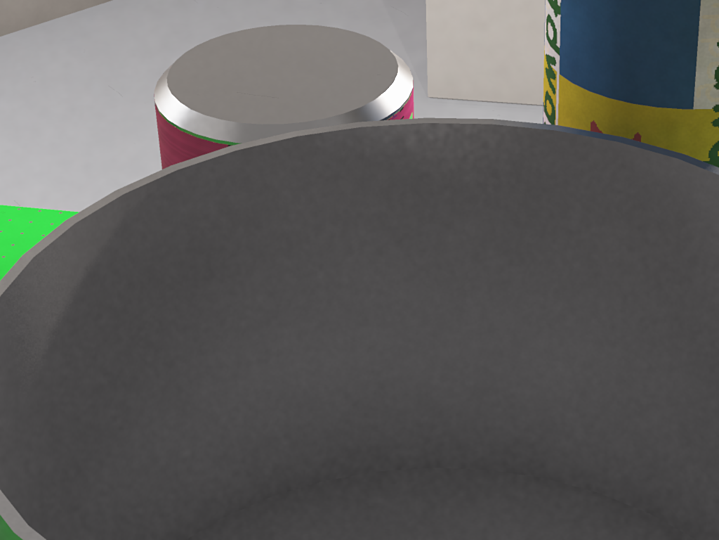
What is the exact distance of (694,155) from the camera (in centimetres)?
45.7

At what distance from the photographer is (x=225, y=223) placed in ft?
1.48

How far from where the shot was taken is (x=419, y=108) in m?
2.80

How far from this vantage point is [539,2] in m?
2.70

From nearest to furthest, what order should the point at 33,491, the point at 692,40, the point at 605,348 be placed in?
1. the point at 33,491
2. the point at 692,40
3. the point at 605,348

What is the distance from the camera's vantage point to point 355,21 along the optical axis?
10.202 feet

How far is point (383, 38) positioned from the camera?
9.982 feet

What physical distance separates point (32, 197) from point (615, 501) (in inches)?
86.20

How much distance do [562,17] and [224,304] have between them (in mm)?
118

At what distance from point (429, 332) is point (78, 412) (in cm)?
10.5

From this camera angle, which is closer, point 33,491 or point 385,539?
point 33,491

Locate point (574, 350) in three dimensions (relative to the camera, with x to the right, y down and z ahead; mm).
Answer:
(59, 22, 475)

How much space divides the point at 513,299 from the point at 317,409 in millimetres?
65

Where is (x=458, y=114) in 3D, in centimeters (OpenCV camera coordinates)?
(15.9, -24.8, 277.8)

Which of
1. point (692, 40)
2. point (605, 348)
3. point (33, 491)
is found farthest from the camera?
point (605, 348)

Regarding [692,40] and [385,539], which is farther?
[385,539]

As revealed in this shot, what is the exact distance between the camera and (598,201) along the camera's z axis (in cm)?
44.9

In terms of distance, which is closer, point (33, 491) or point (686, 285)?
point (33, 491)

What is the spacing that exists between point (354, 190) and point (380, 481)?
9.3cm

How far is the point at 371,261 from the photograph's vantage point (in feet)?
1.55

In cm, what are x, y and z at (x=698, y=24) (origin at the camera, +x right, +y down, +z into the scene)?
(8.5, -6.2, 43.8)

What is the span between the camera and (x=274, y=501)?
1.630 ft

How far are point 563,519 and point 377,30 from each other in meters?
2.63
